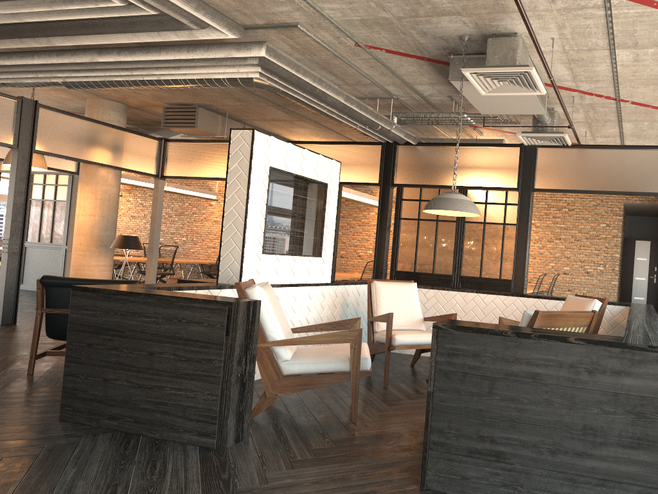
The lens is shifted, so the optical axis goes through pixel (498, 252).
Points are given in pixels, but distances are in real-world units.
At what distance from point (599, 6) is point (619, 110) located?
259 centimetres

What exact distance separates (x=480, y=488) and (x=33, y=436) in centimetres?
254

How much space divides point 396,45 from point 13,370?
4.20 m

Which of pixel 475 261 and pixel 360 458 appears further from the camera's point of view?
pixel 475 261

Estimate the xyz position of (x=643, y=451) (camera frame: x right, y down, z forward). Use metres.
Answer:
(0.66, 0.89, 2.41)

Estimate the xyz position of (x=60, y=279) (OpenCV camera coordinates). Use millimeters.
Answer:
(-3557, 220, 4337)

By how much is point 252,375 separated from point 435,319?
2434 millimetres

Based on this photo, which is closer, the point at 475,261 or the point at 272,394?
the point at 272,394

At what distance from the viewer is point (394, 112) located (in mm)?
6634

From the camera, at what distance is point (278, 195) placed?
4752 mm

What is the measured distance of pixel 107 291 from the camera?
3214 millimetres

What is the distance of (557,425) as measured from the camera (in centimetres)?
251

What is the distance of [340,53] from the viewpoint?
17.2 ft

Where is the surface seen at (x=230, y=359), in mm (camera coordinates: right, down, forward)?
(-1503, 599, 3000)

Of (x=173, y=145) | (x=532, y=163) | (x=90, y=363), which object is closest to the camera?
(x=90, y=363)

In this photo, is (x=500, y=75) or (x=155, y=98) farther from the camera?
(x=155, y=98)

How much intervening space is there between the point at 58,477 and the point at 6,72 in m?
5.19

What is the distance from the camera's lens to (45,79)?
18.3 feet

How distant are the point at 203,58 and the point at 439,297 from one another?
3354 mm

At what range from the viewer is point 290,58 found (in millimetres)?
4575

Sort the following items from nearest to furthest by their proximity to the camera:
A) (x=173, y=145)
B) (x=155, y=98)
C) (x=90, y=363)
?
(x=90, y=363), (x=155, y=98), (x=173, y=145)

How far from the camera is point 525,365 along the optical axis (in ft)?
8.40

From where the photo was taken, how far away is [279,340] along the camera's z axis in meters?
3.57
